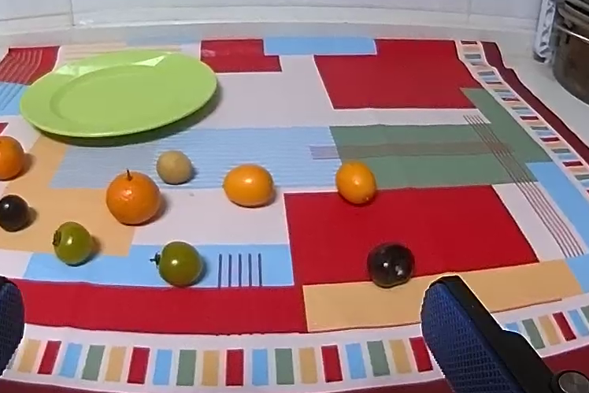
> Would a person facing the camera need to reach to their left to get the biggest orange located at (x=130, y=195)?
no
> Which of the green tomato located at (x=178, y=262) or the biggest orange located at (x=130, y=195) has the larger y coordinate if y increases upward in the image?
the biggest orange
